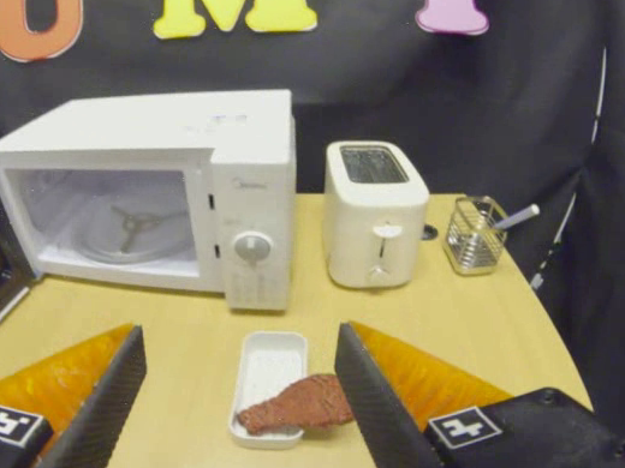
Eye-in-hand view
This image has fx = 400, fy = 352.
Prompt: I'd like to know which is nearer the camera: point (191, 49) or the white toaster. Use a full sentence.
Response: Looking at point (191, 49) and the white toaster, what sits nearer the lens is the white toaster.

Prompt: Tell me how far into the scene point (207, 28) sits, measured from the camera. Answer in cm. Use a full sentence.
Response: From the viewpoint of this photo, point (207, 28) is 71.2 centimetres away.

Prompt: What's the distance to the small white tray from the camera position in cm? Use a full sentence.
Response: Measured from the camera, the small white tray is 42.7 centimetres away.

